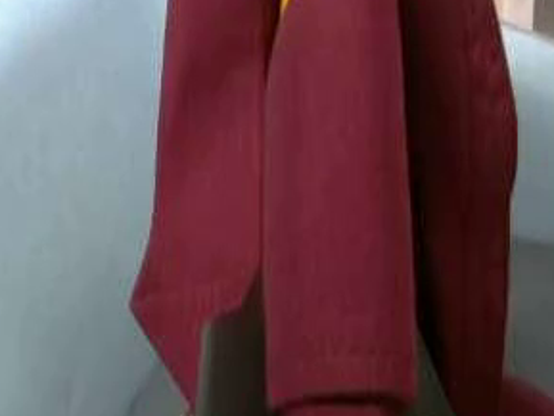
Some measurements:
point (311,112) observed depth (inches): 4.6
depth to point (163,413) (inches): 27.9
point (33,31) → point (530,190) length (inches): 20.7
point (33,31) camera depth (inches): 24.6
